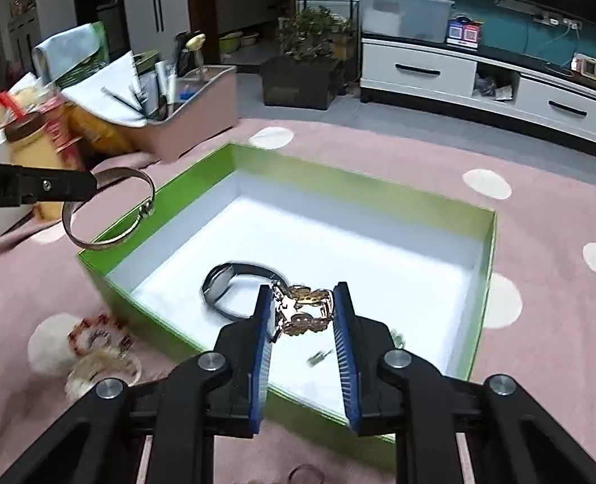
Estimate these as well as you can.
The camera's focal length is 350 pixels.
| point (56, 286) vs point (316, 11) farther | point (316, 11) |
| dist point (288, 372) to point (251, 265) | 3.7 in |
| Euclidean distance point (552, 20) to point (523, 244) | 72.1 in |
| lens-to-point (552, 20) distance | 46.8 in |
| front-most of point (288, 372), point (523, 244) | point (288, 372) |
